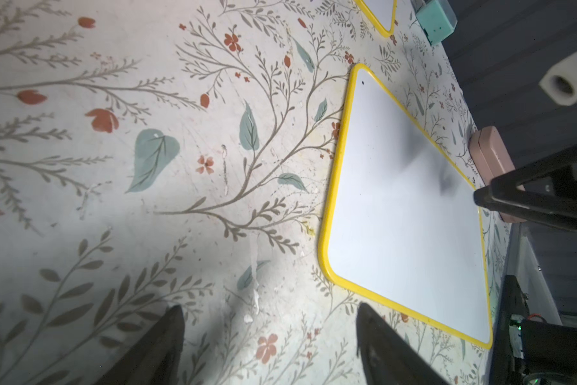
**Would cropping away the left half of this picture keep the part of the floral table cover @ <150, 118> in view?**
no

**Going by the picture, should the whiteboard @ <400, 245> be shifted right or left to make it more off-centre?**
right

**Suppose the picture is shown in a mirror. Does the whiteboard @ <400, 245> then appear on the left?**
yes

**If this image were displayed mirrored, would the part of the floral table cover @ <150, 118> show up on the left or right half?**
right

